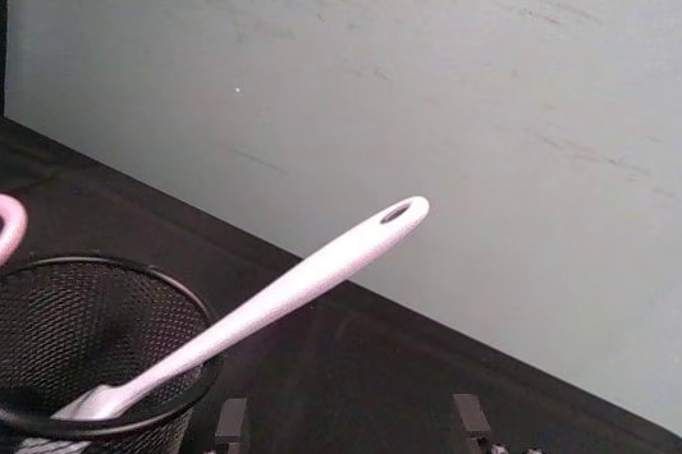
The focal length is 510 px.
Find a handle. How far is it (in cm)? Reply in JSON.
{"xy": [371, 238], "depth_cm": 15.4}
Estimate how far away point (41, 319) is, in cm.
20.8
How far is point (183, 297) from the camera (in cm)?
20.8
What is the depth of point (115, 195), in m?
0.48
